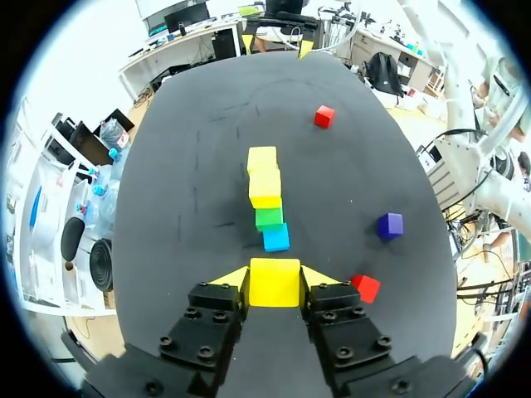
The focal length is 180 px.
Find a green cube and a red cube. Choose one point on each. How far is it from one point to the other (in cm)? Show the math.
Green cube: at (270, 219), depth ≈ 18.7 cm
Red cube: at (325, 115), depth ≈ 28.9 cm
Offset in the image plane ≈ 20.8 cm
Depth offset = 28.9 − 18.7 = 10.2 cm
Straight-line distance = √(offset in the image plane² + depth offset²) = √(20.8² + 10.2²) = 23.2 cm
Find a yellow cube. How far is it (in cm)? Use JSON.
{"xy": [283, 285], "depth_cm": 10.5}
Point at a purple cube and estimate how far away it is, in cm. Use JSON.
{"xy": [392, 223], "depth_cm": 20.8}
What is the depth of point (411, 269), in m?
0.20
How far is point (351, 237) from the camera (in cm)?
23.4
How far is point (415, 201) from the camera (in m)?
0.25
